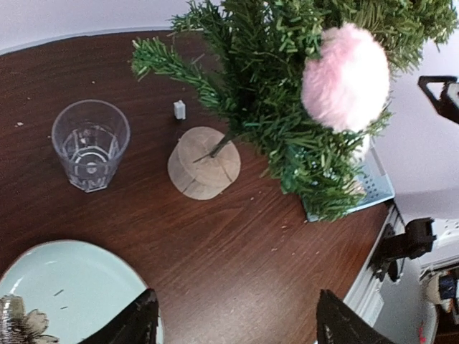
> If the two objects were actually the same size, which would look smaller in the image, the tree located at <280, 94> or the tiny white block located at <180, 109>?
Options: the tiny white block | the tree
the tiny white block
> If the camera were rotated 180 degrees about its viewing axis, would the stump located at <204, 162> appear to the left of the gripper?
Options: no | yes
no
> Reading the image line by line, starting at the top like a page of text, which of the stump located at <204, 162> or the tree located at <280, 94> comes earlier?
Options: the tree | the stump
the tree
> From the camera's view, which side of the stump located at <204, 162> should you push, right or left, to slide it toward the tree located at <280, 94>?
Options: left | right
left
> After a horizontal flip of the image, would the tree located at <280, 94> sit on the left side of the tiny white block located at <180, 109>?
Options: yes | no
yes
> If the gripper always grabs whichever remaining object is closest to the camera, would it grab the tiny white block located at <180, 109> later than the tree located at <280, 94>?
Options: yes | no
yes
